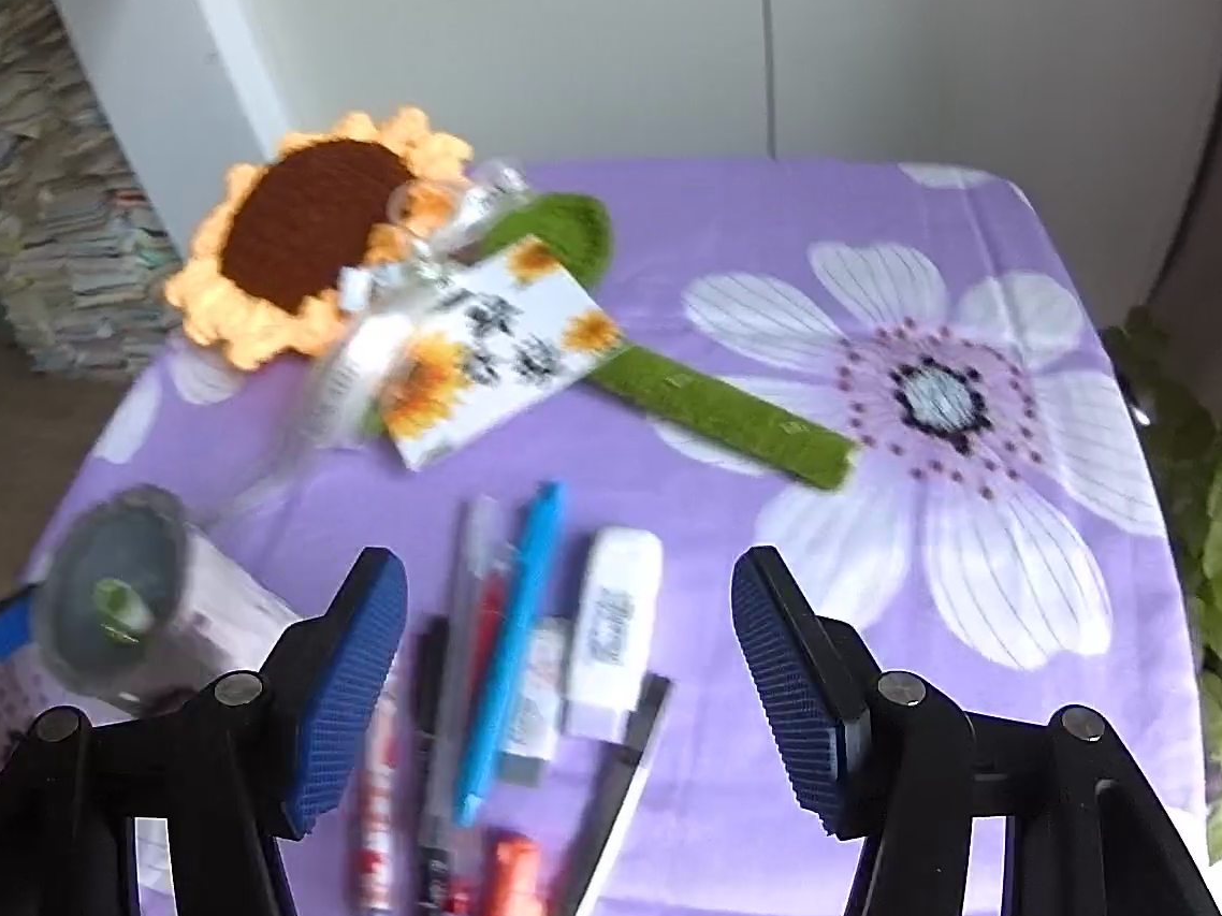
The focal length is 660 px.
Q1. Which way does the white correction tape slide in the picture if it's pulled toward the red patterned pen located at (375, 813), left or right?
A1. Left

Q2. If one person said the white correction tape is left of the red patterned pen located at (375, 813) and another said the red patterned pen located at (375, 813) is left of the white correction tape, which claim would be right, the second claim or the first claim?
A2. The second claim

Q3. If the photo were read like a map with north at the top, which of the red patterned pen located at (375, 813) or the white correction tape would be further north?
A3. The white correction tape

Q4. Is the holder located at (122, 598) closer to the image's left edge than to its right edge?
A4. Yes

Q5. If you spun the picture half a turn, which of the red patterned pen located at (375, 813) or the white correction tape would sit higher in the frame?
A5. The red patterned pen

